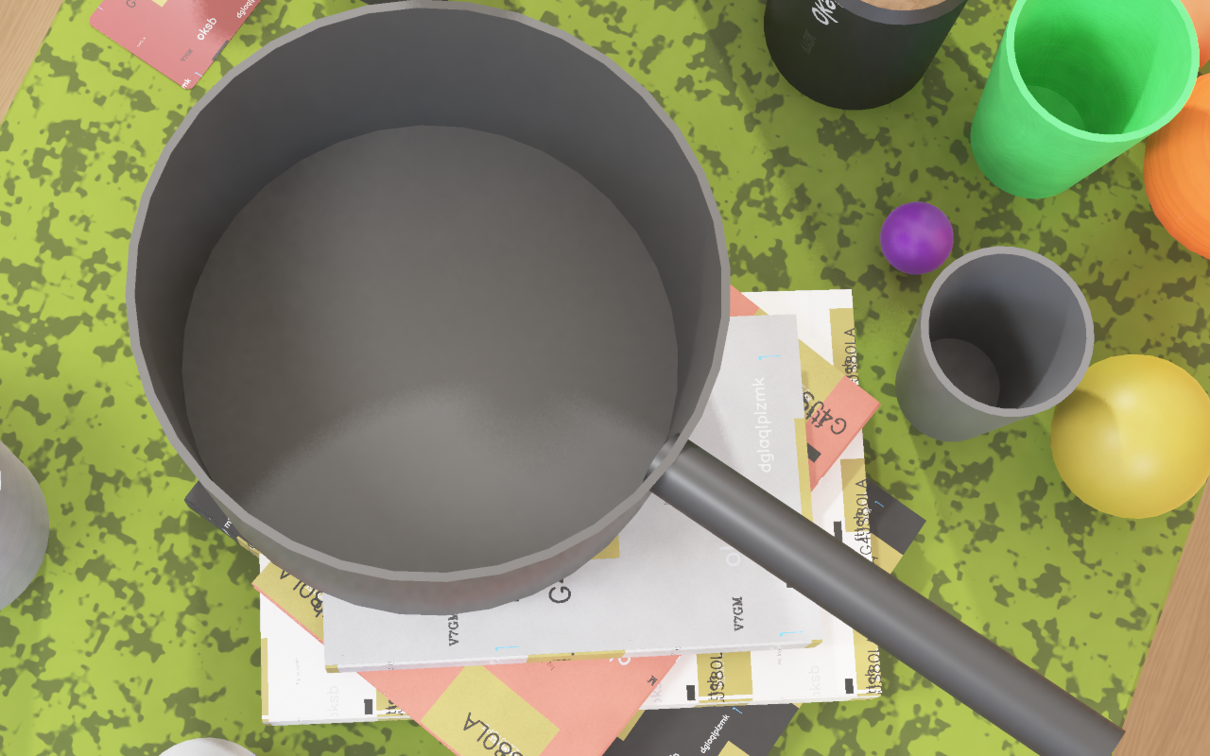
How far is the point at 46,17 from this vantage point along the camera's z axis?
1.63 meters

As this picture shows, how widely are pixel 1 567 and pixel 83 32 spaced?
243 mm

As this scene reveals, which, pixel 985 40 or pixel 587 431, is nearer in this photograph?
pixel 587 431

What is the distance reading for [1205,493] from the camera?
1613mm

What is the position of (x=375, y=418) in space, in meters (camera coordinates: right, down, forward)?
(-0.086, 0.015, 0.835)

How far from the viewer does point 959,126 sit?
37.81 inches

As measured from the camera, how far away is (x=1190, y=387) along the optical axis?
87.9 centimetres

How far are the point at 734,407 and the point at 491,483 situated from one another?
9.8cm

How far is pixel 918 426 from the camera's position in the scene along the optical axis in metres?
0.92

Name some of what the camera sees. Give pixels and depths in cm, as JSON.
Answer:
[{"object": "pot", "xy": [476, 335], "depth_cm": 84.6}, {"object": "cup", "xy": [1081, 86], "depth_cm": 94.7}]

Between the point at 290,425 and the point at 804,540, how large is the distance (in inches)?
8.65

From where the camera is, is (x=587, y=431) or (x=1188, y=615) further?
(x=1188, y=615)

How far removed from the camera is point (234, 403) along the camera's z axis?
2.732ft

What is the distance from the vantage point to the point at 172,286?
79.9 cm

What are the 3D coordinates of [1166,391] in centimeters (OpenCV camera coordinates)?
(22.1, 0.5, 87.3)

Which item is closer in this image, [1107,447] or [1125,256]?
[1107,447]

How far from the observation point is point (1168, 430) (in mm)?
867

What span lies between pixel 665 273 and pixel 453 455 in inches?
4.18
